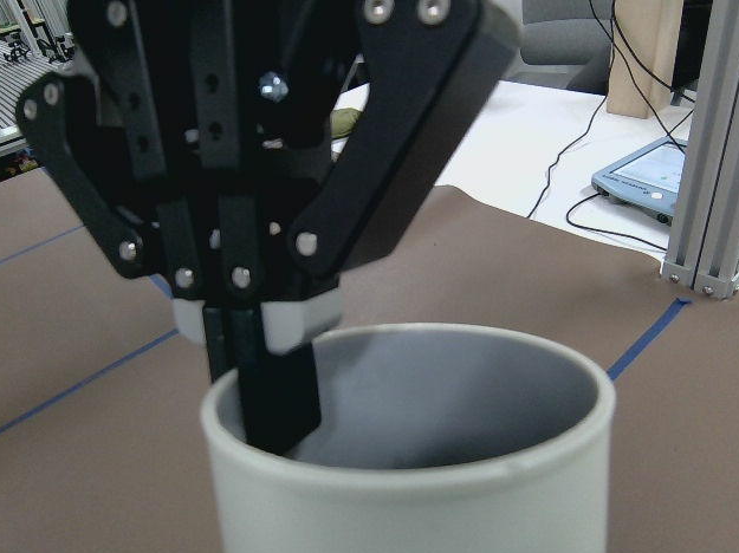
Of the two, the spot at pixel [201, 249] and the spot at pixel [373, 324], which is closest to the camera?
spot at pixel [201, 249]
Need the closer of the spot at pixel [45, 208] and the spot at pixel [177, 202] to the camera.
spot at pixel [177, 202]
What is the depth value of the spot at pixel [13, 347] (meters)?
0.670
